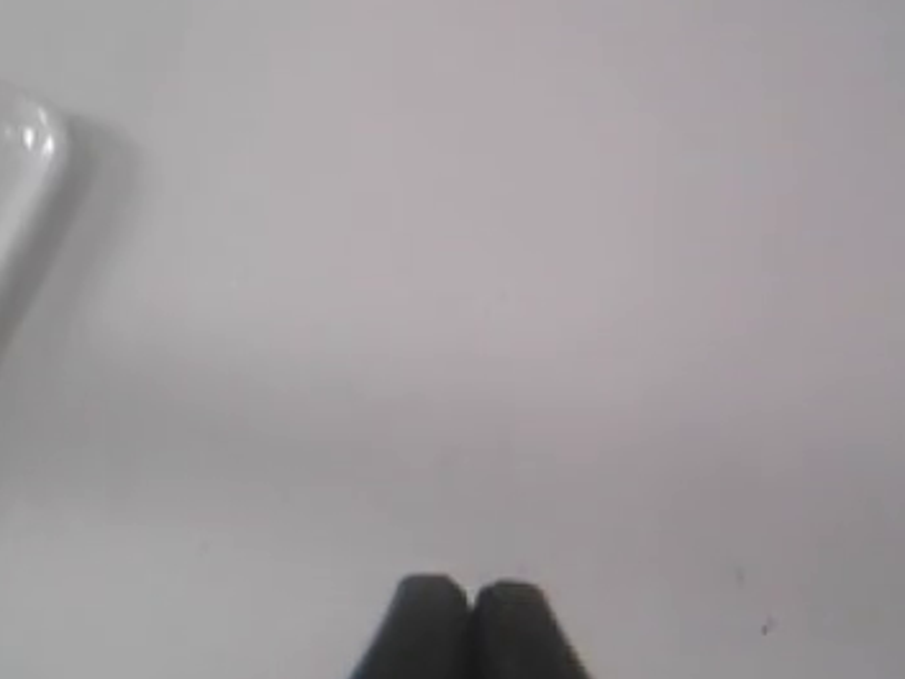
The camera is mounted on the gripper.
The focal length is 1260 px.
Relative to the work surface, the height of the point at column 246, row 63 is 0.0 inches.
